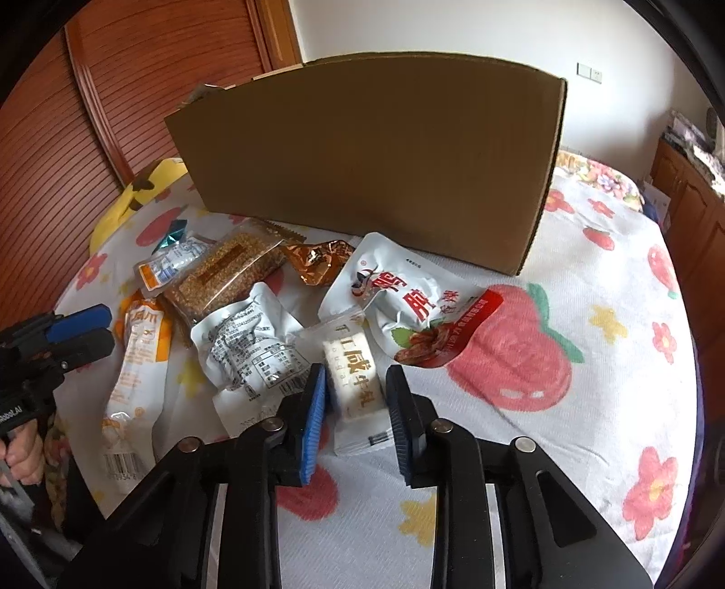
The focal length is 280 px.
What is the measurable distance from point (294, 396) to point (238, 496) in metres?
0.047

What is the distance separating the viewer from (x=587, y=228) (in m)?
0.175

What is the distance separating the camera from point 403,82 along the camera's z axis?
0.314 ft

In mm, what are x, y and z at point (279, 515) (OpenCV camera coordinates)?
(-33, 94, 92)

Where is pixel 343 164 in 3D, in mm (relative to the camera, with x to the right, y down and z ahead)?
(-7, -79, 150)

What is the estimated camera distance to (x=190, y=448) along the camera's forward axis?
0.060 m

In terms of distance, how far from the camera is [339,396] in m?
0.103

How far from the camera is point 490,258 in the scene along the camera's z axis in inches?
6.06

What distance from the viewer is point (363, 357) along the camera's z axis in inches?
4.61

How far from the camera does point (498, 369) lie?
0.122 m

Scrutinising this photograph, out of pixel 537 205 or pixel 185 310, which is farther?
pixel 185 310

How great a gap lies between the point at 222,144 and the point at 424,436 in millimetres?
225

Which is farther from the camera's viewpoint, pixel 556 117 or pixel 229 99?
pixel 229 99

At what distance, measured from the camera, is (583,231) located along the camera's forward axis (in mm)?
174

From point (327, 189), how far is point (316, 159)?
23 mm

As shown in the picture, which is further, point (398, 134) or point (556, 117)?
point (398, 134)

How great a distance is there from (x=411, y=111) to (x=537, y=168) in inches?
2.54
